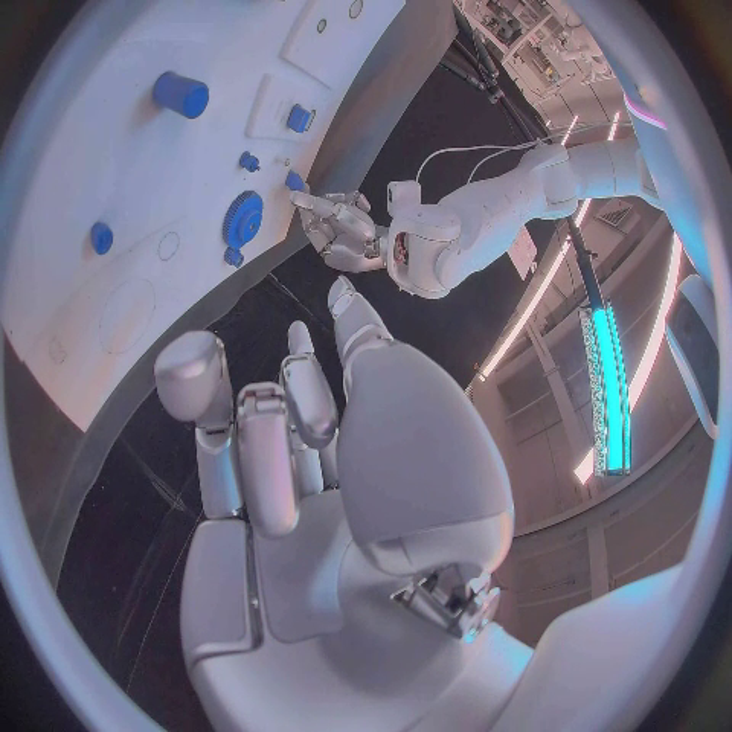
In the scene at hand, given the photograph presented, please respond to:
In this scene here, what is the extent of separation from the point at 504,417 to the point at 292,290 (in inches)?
116.87

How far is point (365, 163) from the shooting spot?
20.20 inches

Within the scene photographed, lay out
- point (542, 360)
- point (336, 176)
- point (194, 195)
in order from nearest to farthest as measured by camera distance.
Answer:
point (194, 195)
point (336, 176)
point (542, 360)

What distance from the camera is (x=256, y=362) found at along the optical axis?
2.651ft

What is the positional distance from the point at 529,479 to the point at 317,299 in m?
3.09

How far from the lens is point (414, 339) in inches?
41.98

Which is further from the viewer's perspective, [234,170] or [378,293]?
[378,293]

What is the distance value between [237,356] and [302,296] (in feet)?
1.40

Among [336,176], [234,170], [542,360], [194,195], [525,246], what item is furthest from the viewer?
[542,360]

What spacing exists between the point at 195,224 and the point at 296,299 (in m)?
0.91

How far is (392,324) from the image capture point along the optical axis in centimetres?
105.3

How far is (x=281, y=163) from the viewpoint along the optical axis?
0.675ft

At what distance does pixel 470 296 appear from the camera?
100.3 centimetres

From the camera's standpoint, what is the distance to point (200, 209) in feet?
0.45

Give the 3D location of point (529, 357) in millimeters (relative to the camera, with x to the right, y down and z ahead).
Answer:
(2445, -98, 2337)

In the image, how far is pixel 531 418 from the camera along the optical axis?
7.516 ft

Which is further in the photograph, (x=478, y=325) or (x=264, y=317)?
(x=478, y=325)

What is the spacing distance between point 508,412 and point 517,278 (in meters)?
2.20

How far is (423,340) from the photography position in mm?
1075

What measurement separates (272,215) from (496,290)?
1171 mm

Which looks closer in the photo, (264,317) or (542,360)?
(264,317)

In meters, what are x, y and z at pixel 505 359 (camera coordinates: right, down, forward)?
(2.087, -0.080, 2.488)

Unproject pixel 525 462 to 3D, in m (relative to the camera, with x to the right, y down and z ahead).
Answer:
(2.349, 1.094, 2.214)
